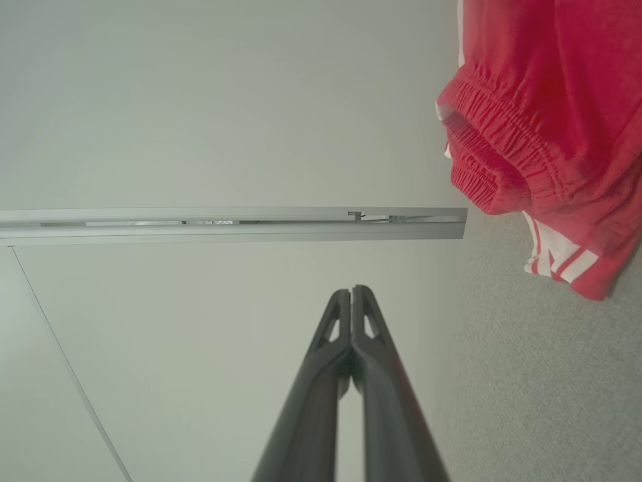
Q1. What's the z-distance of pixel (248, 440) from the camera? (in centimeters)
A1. 93.4 centimeters

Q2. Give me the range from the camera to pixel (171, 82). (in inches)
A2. 25.4 inches

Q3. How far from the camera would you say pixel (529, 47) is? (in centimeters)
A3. 17.1 centimeters

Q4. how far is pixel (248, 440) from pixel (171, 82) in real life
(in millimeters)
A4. 918 millimeters

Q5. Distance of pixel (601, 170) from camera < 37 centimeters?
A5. yes

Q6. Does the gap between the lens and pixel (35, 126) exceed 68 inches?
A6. no

